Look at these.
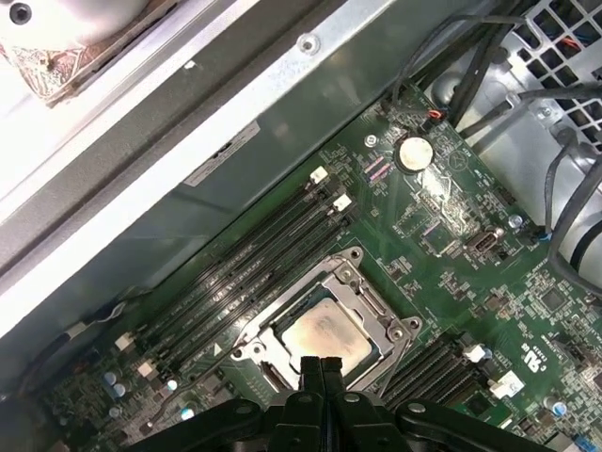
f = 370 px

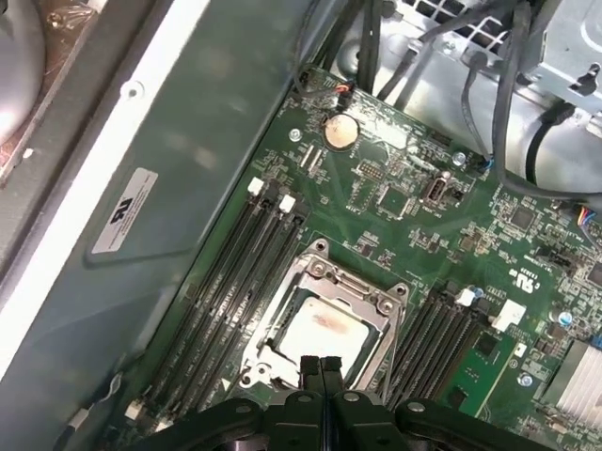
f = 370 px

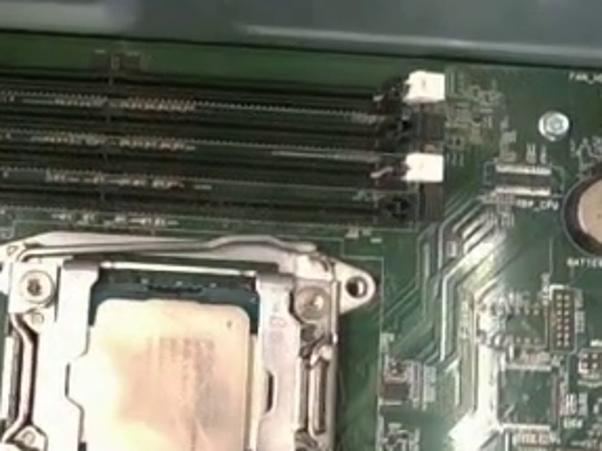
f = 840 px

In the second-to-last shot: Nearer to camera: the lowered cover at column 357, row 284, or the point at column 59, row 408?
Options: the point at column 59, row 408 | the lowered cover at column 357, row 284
the point at column 59, row 408
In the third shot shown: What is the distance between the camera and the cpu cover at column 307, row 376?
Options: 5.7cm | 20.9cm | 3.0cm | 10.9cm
20.9cm
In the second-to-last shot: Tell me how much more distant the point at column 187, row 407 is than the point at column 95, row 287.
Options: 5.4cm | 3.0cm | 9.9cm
9.9cm
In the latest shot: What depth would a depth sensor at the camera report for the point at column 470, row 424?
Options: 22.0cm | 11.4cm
22.0cm
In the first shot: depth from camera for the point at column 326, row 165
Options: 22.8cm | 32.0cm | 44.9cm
22.8cm
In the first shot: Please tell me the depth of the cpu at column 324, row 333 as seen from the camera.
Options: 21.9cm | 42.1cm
21.9cm
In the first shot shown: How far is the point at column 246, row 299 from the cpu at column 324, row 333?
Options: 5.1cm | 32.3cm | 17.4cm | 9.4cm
5.1cm
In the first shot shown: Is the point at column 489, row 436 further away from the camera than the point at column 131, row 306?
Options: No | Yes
No
